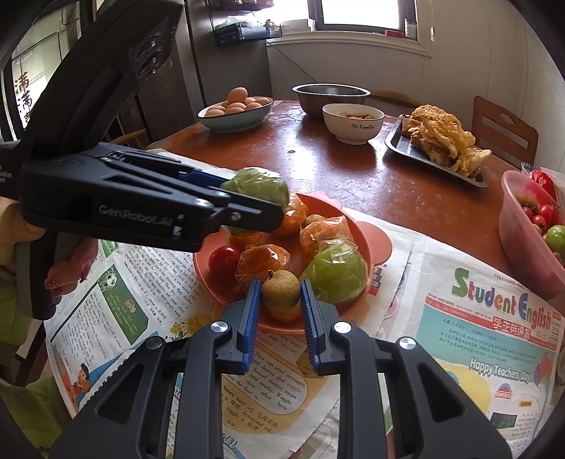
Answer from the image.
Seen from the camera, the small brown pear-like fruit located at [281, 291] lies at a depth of 0.112 metres.
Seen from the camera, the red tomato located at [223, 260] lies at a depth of 0.165 metres.
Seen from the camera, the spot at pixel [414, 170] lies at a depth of 0.287 metres.
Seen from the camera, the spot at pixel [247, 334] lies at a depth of 0.076 metres.
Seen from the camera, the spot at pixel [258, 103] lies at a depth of 0.420 metres.
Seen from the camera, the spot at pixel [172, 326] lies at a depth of 0.156 metres.
